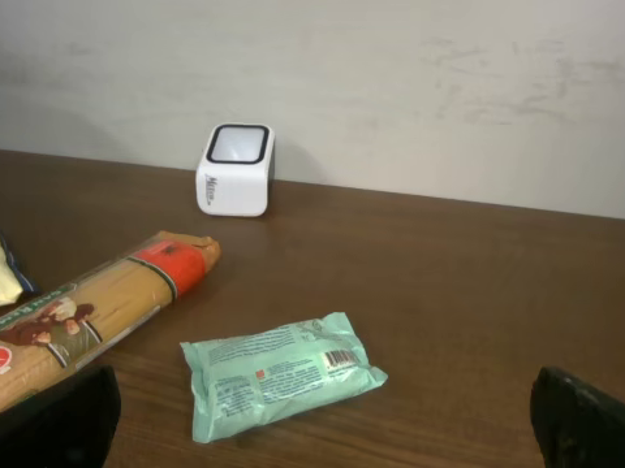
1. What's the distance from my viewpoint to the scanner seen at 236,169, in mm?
About 529 mm
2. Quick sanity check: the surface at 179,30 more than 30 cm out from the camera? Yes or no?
Yes
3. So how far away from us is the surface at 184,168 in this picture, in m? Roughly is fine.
About 0.70 m
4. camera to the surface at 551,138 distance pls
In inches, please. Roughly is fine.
About 21 in
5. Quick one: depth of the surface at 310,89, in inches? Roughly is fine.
About 23 in
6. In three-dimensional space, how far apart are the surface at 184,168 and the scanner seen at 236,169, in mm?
About 206 mm
